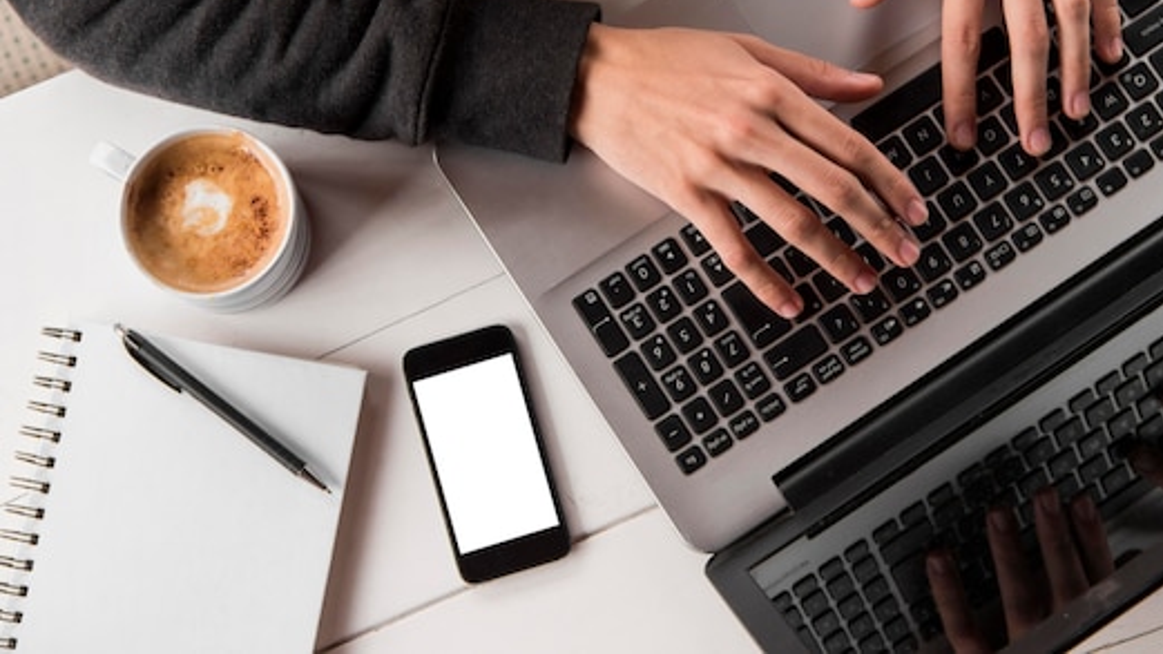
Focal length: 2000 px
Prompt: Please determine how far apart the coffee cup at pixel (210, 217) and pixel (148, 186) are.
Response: 35 mm.

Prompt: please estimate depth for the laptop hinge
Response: 994 mm.

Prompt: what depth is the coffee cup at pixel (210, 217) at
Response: 1023 mm.

